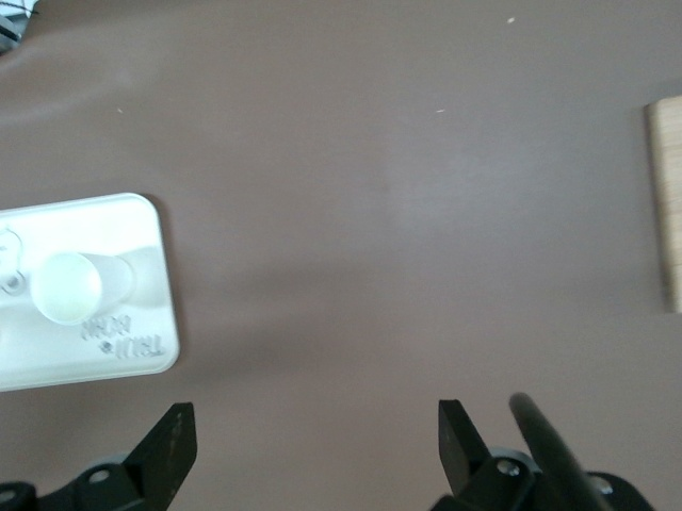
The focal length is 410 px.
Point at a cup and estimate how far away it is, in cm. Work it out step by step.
Location: (75, 286)
Edge pixels: (66, 252), (96, 313)
Size in the image = sqrt((96 - 66)**2 + (313 - 252)**2) = 68 px
Actual size ~ 7.7 cm
Distance = focal length * actual size / size in the image = 410 * 7.7 / 68 = 46.4 cm
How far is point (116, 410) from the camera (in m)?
0.519
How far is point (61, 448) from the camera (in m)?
0.527
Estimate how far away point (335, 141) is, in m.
0.482
